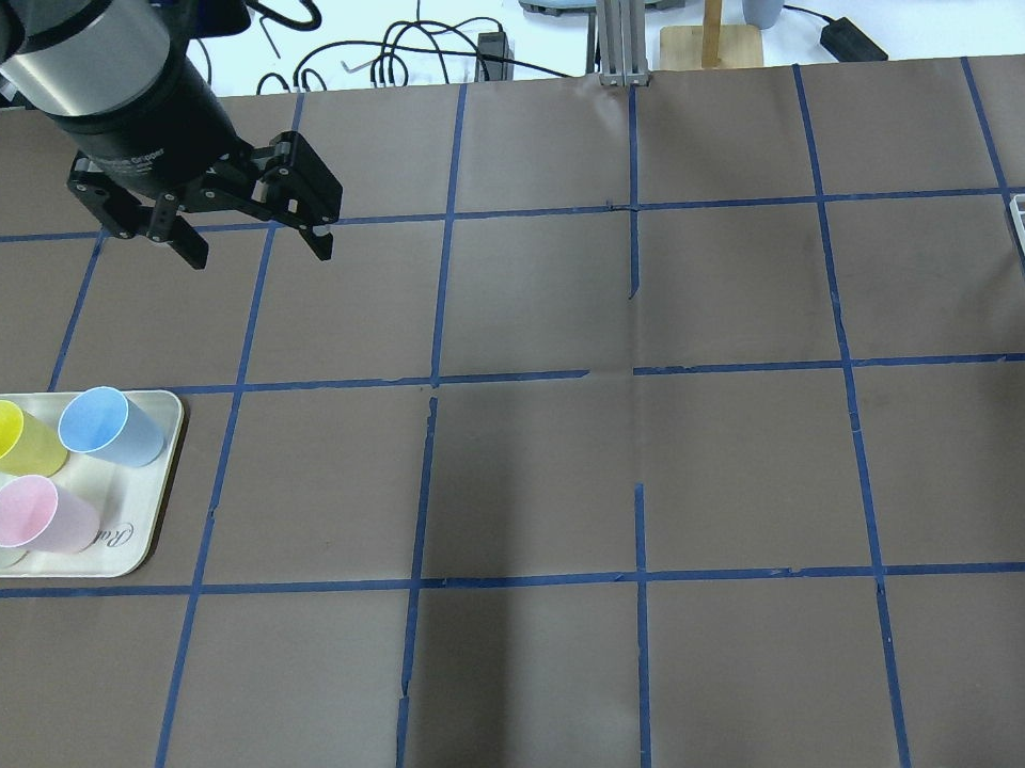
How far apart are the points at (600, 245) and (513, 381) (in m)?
0.21
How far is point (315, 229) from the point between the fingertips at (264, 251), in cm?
6.0
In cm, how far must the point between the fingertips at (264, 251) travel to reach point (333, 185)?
9.3
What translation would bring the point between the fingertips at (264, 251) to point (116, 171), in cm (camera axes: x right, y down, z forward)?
-1.5, -1.9, -13.6
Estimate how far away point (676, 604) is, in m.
0.77
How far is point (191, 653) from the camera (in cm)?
77.5
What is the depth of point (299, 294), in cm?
95.2
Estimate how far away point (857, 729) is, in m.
0.71
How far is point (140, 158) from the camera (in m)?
0.40
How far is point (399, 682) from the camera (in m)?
0.76
